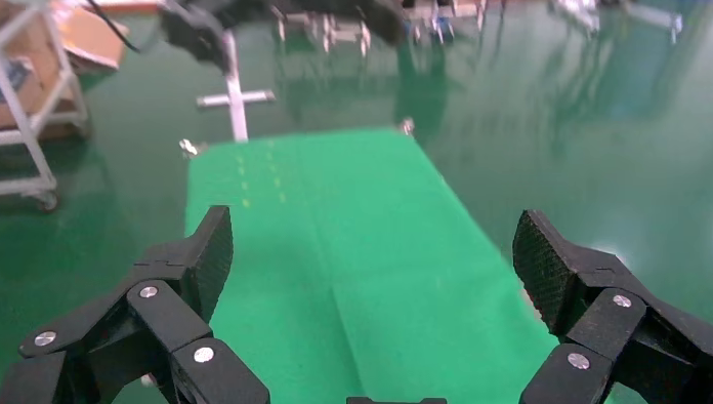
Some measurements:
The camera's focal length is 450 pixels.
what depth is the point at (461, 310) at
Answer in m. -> 0.747
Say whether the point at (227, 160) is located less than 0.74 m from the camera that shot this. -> no
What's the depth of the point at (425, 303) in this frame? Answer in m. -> 0.759
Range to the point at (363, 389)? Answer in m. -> 0.644
